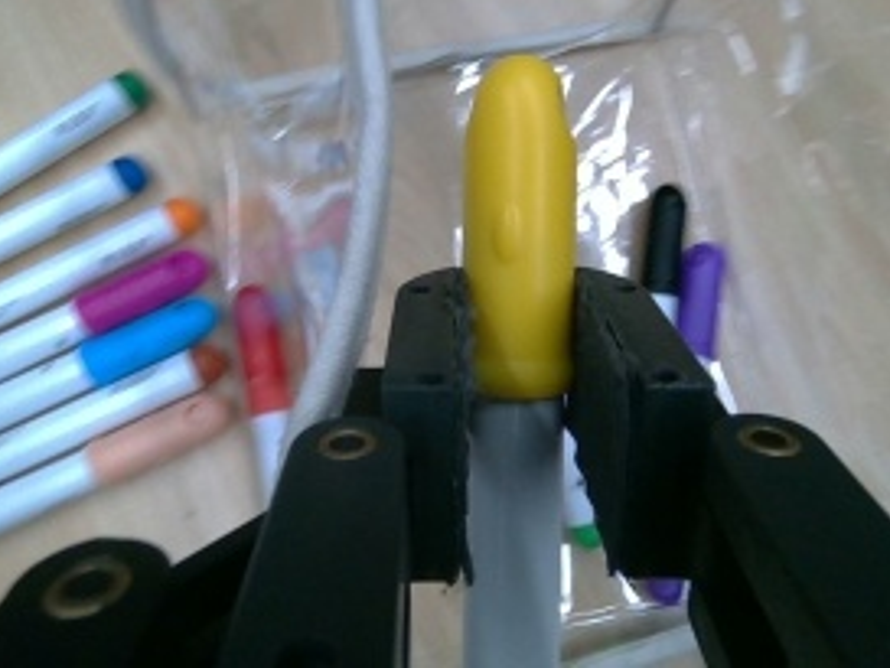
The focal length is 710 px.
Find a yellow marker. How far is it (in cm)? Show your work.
Pixel: (519, 145)
Edges: (464, 228), (572, 228)
Apparent size = 572 − 464 = 108 px
Actual size ≈ 1.6 cm
Depth = focal length × actual size / apparent size = 710 × 1.6 / 108 = 10.5 cm
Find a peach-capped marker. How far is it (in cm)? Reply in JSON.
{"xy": [184, 425], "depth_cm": 24.5}
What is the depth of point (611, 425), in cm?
8.1
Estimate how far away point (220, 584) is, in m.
0.064
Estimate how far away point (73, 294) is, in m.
0.255
